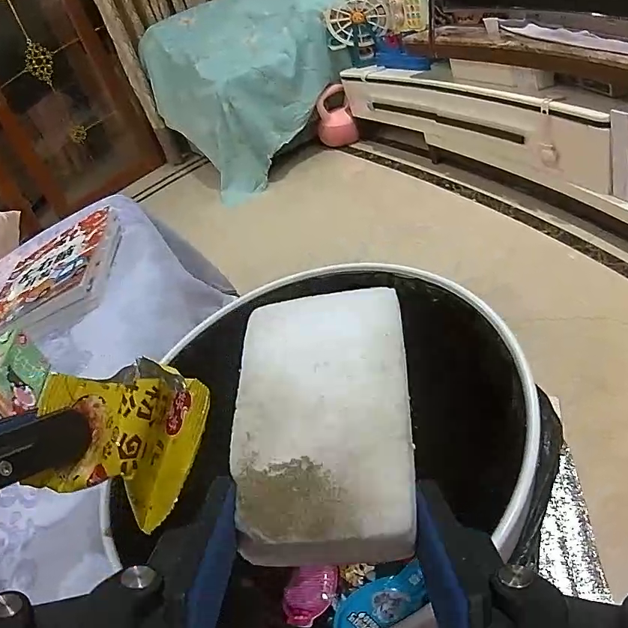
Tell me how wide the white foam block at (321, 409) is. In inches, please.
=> The white foam block at (321, 409) is roughly 1.9in across.
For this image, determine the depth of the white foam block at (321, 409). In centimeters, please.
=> In this image, the depth of the white foam block at (321, 409) is roughly 12.3cm.
